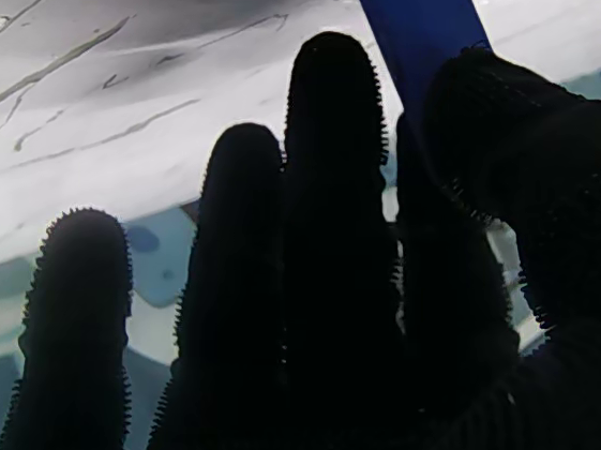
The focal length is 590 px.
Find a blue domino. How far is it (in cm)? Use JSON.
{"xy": [415, 16], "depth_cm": 11.0}
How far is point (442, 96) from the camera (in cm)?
9.2
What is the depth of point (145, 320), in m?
0.487
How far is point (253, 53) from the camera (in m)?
0.138
